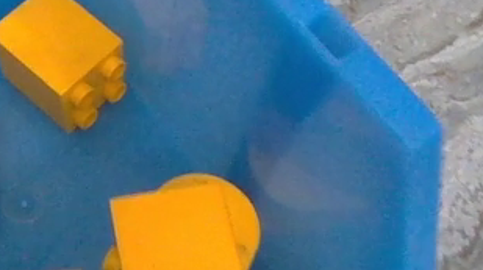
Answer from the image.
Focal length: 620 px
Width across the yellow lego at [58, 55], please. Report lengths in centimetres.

4.8 centimetres

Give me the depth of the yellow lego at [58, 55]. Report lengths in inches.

8.7 inches

